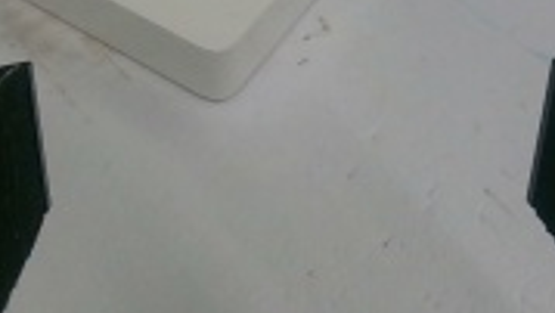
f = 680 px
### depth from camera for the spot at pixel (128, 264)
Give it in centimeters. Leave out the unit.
21.8

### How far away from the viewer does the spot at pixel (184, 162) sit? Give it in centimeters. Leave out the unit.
24.0

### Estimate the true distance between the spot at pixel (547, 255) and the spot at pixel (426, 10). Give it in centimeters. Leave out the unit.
11.3

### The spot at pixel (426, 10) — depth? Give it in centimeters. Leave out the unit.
28.7

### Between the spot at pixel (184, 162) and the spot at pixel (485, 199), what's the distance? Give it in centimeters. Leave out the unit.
10.6

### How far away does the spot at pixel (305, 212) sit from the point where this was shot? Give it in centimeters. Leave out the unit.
23.3

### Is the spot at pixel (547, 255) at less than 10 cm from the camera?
nope

